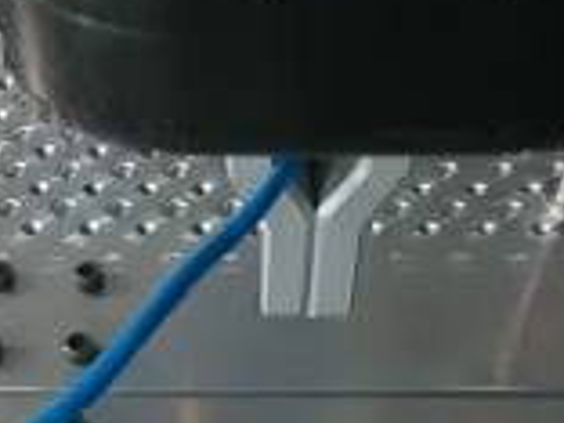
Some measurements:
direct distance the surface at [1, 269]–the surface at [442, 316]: 14.7 cm
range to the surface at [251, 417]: 33.1 cm
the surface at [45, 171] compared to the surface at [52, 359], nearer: the surface at [52, 359]
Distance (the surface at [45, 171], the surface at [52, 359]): 8.7 cm
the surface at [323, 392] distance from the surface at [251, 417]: 2.5 cm
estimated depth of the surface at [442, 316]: 36.3 cm
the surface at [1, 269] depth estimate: 36.3 cm
